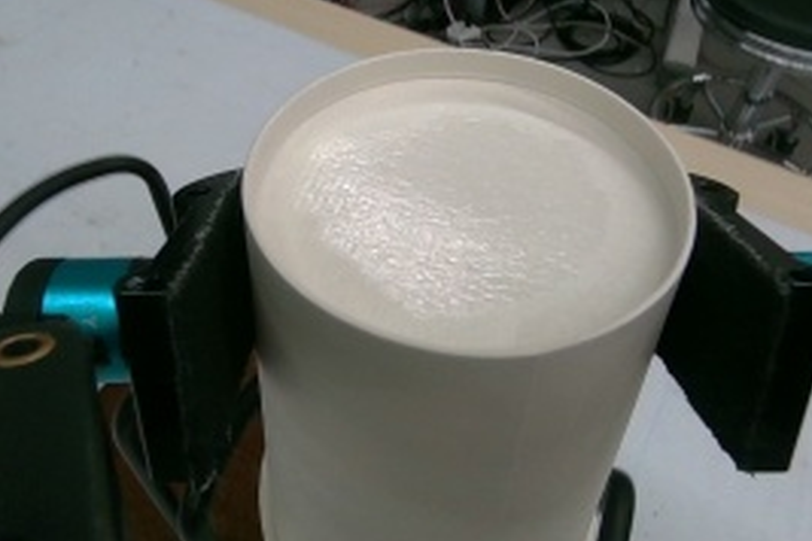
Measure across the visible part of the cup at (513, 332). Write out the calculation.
Physical span ≈ 5.2 cm
Edges: (260, 332), (658, 332)
Span in the image = 658 - 260 = 398 px
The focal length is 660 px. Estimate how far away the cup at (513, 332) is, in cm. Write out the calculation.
Distance = focal length × physical span / span in the image = 660 × 5.2 / 398 = 8.6 cm
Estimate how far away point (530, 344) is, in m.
0.077
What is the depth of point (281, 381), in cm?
9.2
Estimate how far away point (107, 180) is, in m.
0.384
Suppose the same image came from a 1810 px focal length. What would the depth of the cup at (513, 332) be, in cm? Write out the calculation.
Distance = focal length × physical span / span in the image = 1810 × 5.2 / 398 = 23.6 cm
